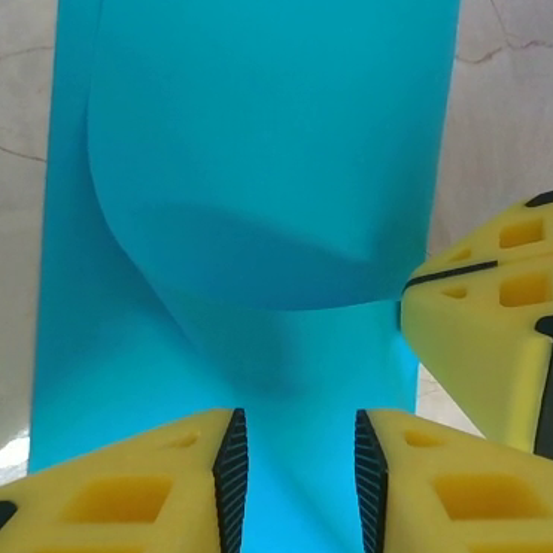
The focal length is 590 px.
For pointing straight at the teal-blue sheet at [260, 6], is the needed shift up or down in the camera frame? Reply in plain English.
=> Go up to aim at the teal-blue sheet.
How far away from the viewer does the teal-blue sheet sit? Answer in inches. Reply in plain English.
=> 4.6 in from the camera.
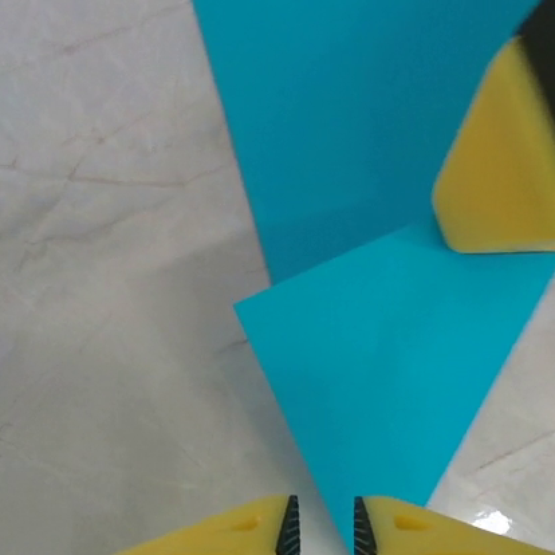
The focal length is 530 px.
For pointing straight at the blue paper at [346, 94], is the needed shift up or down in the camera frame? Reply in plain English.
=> Go up to aim at the blue paper at [346, 94].
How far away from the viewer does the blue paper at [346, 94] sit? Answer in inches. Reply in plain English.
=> 6.8 in from the camera.
